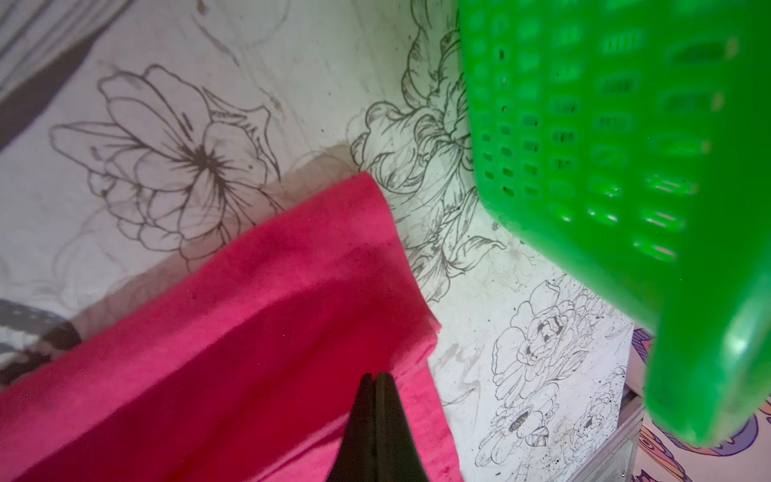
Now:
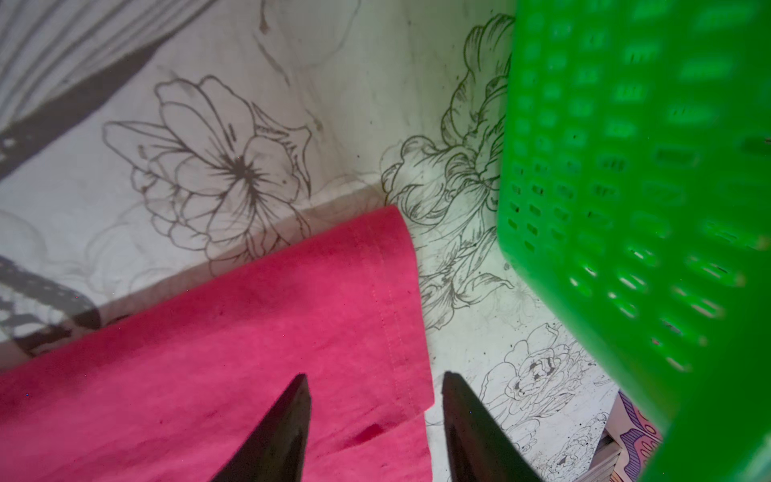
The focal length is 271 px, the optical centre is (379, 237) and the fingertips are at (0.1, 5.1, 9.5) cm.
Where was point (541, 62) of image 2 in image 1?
[486, 1]
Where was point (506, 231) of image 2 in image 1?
[485, 185]
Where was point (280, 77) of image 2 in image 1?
[227, 58]
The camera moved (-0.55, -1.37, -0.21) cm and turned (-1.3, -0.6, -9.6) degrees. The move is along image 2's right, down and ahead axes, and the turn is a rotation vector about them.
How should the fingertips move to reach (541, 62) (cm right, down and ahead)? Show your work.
Same point in image 1: (486, 1)
Lens distortion: small, but non-square pixels can throw off triangulation
Estimated depth ≈ 8.7 cm
Right of the camera ≈ 5.2 cm
Down from the camera ≈ -5.2 cm
Offset = (right, down, depth) - fingertips = (5.2, -5.2, 8.7) - (0.1, 5.1, 9.5) = (5.1, -10.3, -0.8) cm
Would the fingertips close on that exact spot? no
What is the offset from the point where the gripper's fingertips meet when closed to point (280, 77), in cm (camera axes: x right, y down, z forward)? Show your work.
Same point in image 1: (227, 58)
Lens distortion: small
With the camera's turn undone = (227, 58) rotated by (1.3, 0.6, 9.6) degrees = (261, 27)
Shift in y = 27 - 77 = -50 px
Pixels from centre = 27 - 237 = -210 px
Depth = (focal length × move down - pixels from centre × move ahead) / shift = (271 × (-1.37) - (-210) × (-0.21)) / (-50) = (-371.27 - 44.1) / (-50) = -415.37 / (-50) = 8.3 cm
Right of the camera ≈ -3.0 cm
Down from the camera ≈ -4.6 cm
Offset = (right, down, depth) - fingertips = (-3.0, -4.6, 8.3) - (0.1, 5.1, 9.5) = (-3.1, -9.7, -1.2) cm
Would the fingertips close on that exact spot? no
